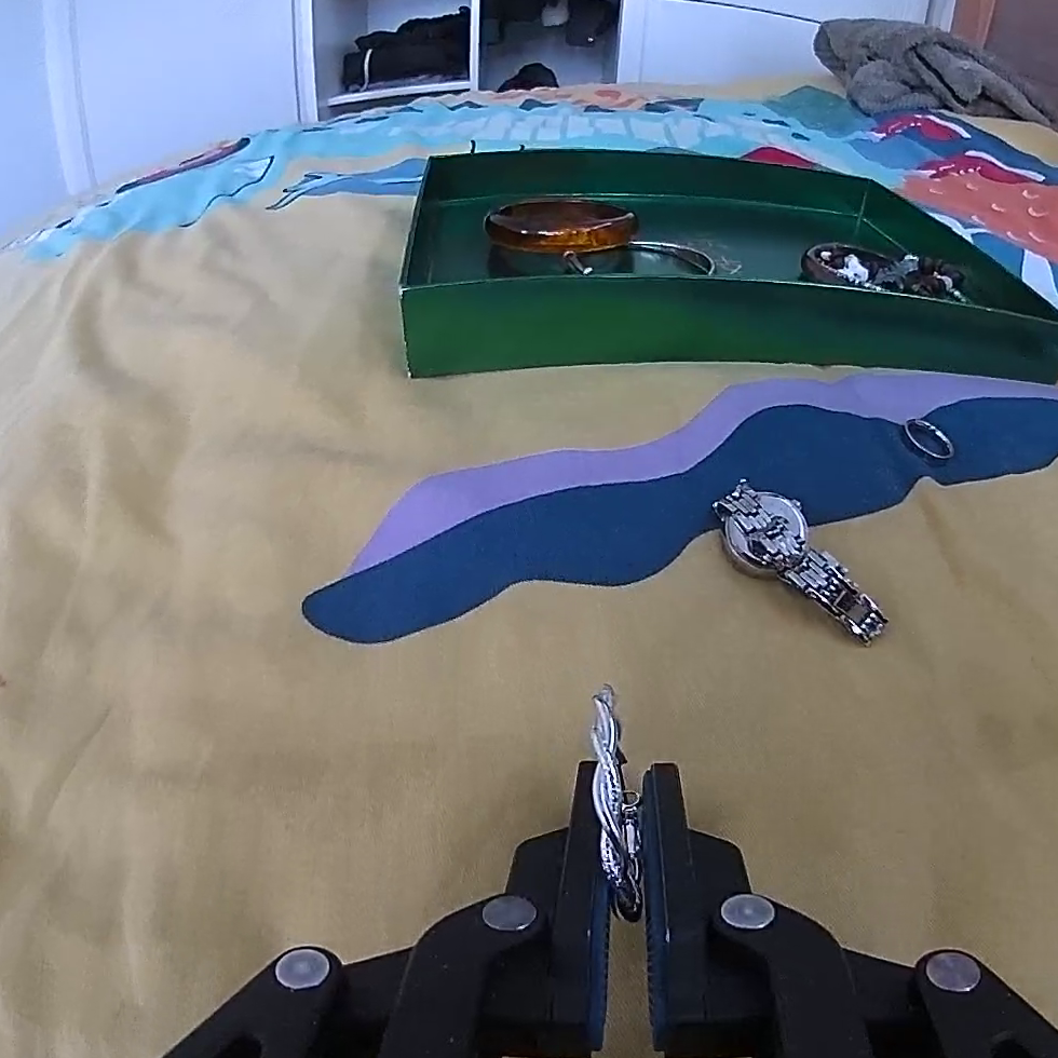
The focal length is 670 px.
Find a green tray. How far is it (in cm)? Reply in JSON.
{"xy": [720, 330], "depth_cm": 22.3}
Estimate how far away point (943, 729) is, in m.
0.14
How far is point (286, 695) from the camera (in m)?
0.14
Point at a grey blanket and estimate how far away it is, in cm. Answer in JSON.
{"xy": [925, 71], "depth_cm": 58.7}
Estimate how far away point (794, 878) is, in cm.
11.9
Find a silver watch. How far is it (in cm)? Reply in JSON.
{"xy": [790, 557], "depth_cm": 16.4}
